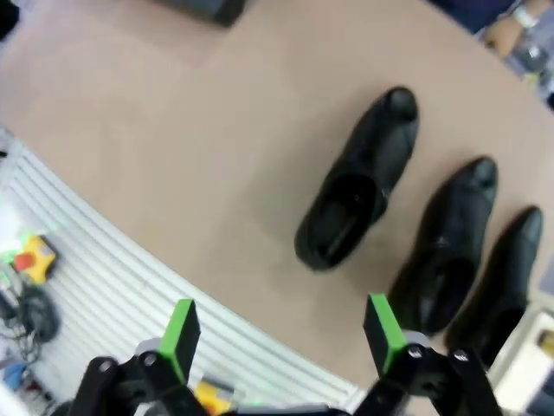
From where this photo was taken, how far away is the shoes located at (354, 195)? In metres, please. roughly 0.378 m
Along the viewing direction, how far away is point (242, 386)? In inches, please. roughly 22.8 in
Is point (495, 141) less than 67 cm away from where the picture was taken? yes
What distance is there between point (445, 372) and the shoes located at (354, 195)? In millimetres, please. roughly 306 mm
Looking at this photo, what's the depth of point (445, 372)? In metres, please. roughly 0.084 m
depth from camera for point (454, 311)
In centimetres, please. roughly 34.2 cm
